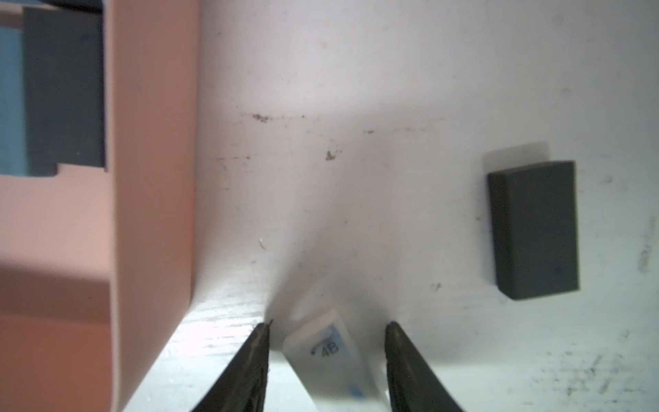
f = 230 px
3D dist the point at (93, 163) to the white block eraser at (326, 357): 4.1 inches
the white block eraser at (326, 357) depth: 3.6 inches
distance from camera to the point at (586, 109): 3.3 inches
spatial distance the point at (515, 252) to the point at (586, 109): 2.2 inches
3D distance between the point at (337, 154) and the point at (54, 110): 3.7 inches
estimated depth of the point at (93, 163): 3.0 inches
